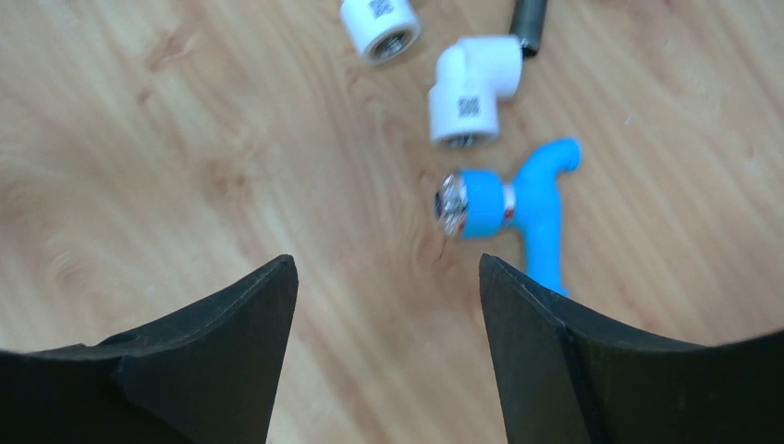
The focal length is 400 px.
Prompt: I'm trying to figure out which is closer to the gripper's fingertips, the QR label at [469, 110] or the blue-handled faucet. Which is it?
Response: blue-handled faucet

Prompt: The white elbow fitting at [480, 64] fixed: must the gripper move left to align with it? Reply YES or NO.
Response: NO

Prompt: In this photo, would you say the white elbow fitting is down or up from the blue-handled faucet?
Response: up

